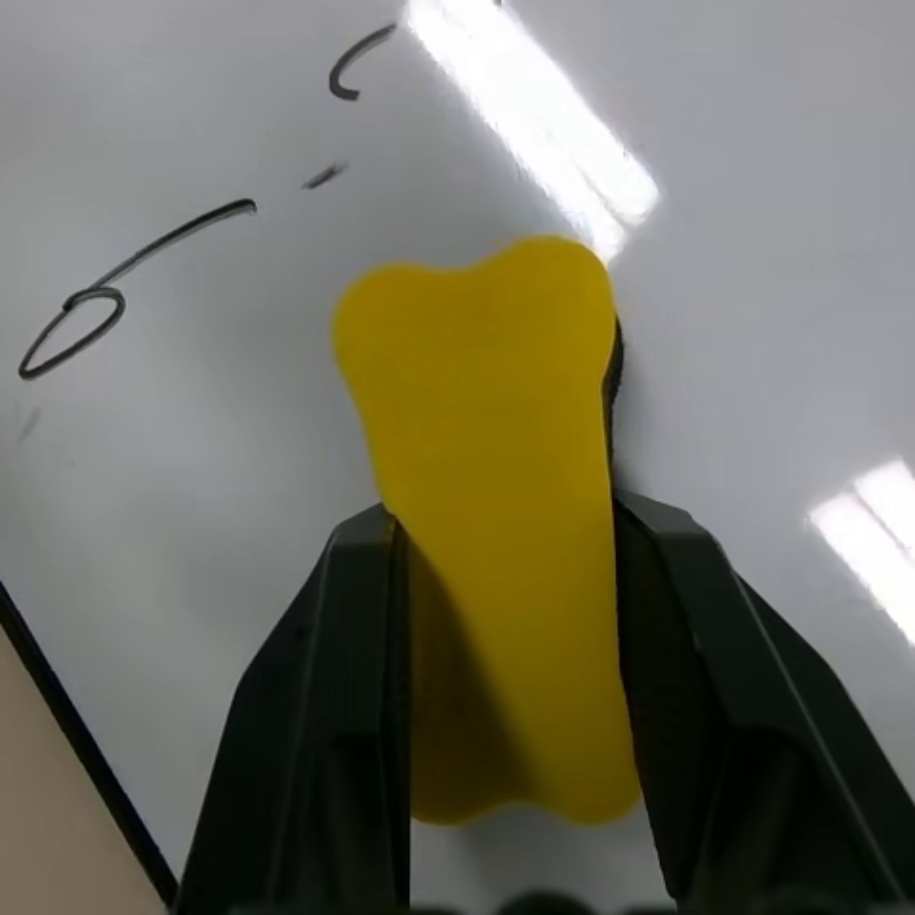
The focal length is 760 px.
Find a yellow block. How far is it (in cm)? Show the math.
Position in the image: (471, 366)
Edges: (471, 268), (497, 803)
Apparent size = √((497 - 471)² + (803 - 268)²) = 536 px
True size ≈ 6.5 cm
Depth = focal length × true size / apparent size = 760 × 6.5 / 536 = 9.2 cm
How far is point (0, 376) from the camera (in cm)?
13.7
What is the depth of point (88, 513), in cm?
13.1
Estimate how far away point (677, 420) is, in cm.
10.8
